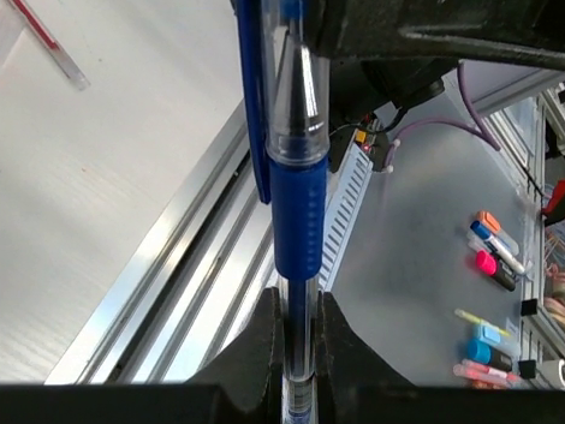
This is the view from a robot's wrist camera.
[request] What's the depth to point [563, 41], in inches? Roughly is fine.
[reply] 4
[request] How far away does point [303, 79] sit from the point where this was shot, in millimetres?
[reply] 74
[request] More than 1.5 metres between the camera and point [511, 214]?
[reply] No
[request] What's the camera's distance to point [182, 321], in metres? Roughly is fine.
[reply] 0.35
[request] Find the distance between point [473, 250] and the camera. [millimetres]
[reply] 672
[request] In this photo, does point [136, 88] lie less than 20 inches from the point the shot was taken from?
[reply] Yes
